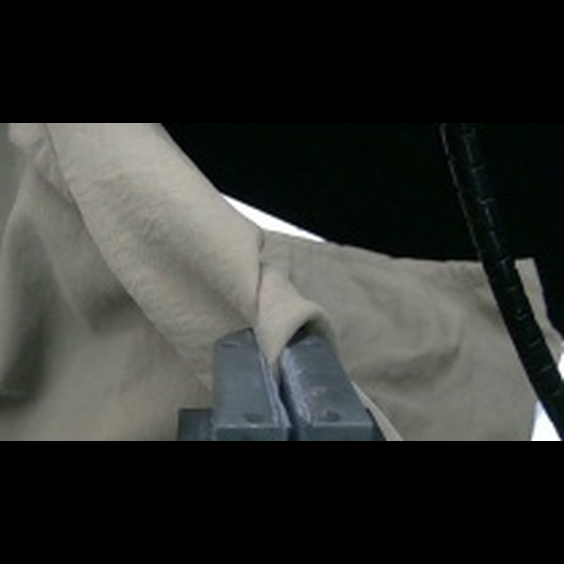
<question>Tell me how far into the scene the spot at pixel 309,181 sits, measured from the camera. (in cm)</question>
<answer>The camera is 116.0 centimetres from the spot at pixel 309,181.</answer>
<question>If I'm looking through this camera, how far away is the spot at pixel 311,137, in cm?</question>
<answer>I'd say 109.8 centimetres.</answer>
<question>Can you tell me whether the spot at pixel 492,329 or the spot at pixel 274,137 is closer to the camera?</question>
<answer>The spot at pixel 492,329 is closer to the camera.</answer>
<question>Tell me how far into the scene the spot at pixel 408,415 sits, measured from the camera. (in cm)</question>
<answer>Approximately 33.3 centimetres.</answer>
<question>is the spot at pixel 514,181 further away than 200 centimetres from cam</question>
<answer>no</answer>
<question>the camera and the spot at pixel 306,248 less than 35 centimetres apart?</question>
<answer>no</answer>
